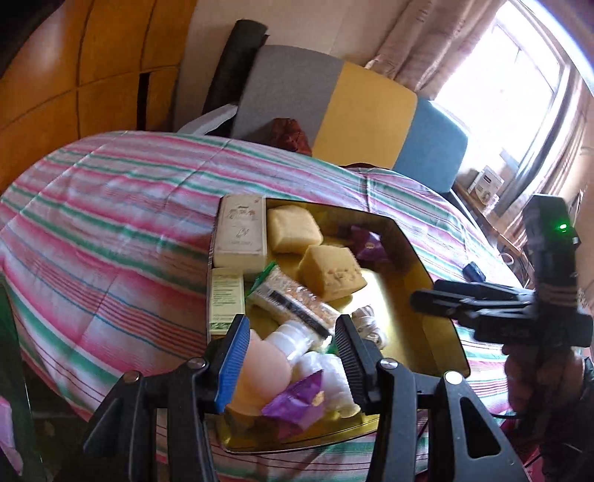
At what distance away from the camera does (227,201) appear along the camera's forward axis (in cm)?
26.1

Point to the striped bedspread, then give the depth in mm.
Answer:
[111,208], 273 mm

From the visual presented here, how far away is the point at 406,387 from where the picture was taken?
0.198 ft

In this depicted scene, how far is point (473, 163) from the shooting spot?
110.4 cm

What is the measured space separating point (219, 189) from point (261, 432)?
35.7 centimetres

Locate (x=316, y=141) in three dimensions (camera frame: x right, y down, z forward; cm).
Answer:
(11.1, -52.1, 91.3)

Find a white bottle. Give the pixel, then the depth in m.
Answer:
(293, 336), 0.192 m

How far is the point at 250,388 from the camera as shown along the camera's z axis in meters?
0.15

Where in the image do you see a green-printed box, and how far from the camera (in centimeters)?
(227, 300), 20.2 centimeters

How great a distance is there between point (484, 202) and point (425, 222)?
1038 mm

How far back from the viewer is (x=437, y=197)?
0.56 metres

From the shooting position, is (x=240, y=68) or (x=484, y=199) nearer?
(x=240, y=68)

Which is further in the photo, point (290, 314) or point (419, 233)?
point (419, 233)

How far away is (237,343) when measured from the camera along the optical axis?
9.2 centimetres

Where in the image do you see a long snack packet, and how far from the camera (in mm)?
(293,300), 223 mm

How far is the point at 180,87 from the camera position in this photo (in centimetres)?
95.7

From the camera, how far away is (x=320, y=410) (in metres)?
0.15

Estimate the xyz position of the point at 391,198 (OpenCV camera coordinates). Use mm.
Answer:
(249, -150, 518)

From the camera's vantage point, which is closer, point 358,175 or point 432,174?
point 358,175

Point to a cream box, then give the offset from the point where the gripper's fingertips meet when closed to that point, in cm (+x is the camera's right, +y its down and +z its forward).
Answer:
[241,234], offset (-5.2, -6.0, 10.2)

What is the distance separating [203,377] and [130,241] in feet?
0.87

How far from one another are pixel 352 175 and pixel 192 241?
418 mm
